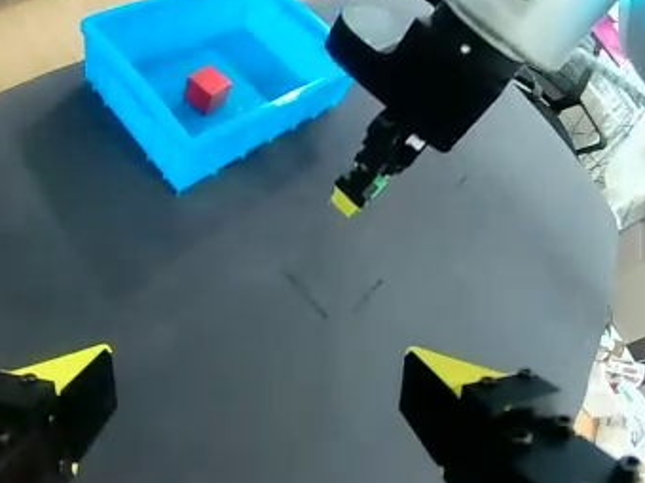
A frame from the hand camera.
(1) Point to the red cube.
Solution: (209, 88)
